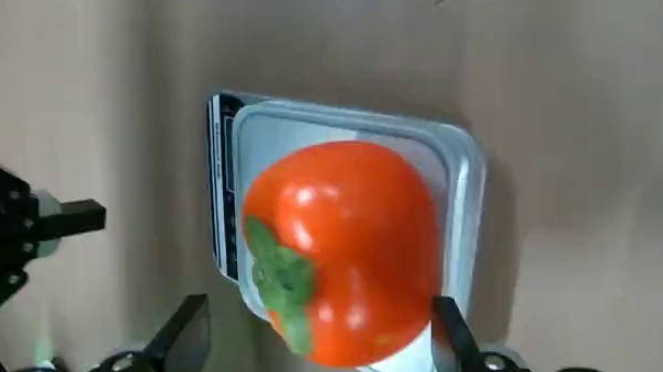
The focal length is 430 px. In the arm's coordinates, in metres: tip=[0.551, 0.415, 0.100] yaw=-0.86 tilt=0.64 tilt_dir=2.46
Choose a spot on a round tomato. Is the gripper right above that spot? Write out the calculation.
Round tomato: pixel (345, 241)
Spot straight below the gripper: (322, 304)
Gap right in the picture ≈ 0.006 m
Gap up in the picture ≈ 0.024 m
Picture right, in the arm's axes = (cos(yaw), sin(yaw)) = (cos(-0.86), sin(-0.86)) = (0.652, -0.758)
Picture up, in the arm's axes = (-sin(yaw), cos(yaw)) = (0.758, 0.652)
Move = gap right × picture right + gap up × picture up = 0.006 × (0.652, -0.758) + 0.024 × (0.758, 0.652) = (0.022, 0.011) m
Goal = tip + move = (0.551, 0.415) + (0.022, 0.011) = (0.573, 0.426) m
Distance to move = √(0.022² + 0.011²) = 0.025 m
Lined up (within 0.02 m)? 0.025 ≥ 0.02, so no
